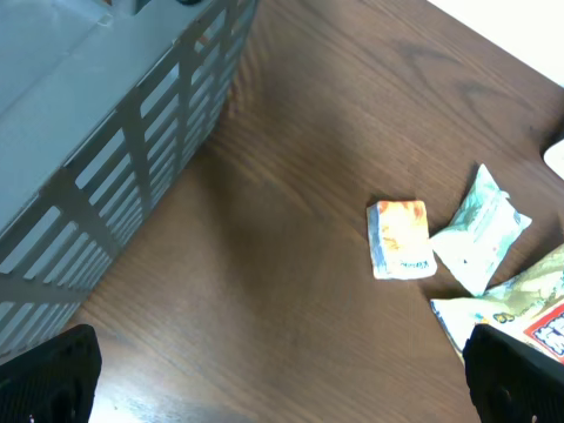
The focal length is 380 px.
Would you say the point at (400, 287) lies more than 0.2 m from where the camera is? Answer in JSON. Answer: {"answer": true}
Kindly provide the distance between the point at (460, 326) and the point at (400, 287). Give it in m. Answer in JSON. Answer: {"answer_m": 0.066}
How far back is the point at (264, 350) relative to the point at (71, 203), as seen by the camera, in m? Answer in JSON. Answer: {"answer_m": 0.205}
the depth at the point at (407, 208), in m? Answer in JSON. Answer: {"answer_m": 0.373}
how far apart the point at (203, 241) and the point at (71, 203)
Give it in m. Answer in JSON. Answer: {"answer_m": 0.221}
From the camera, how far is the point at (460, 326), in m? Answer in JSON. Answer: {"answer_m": 0.368}
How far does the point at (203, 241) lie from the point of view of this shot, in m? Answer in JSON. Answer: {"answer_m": 0.349}
